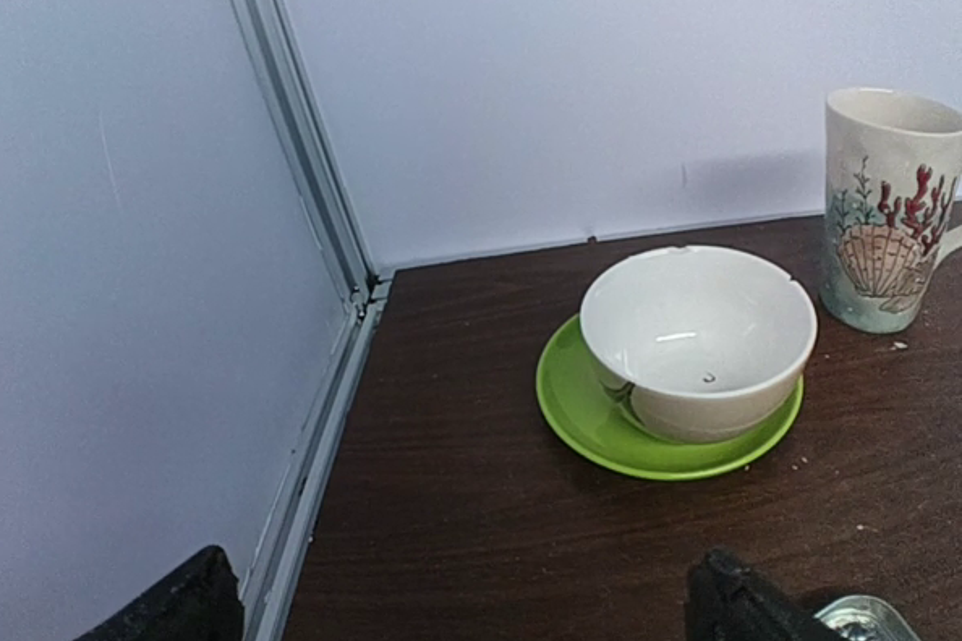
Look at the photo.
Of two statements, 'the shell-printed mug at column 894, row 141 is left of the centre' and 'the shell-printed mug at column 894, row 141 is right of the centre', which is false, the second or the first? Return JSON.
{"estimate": "the first"}
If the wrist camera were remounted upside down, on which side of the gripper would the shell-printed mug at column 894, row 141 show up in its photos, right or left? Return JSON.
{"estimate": "left"}
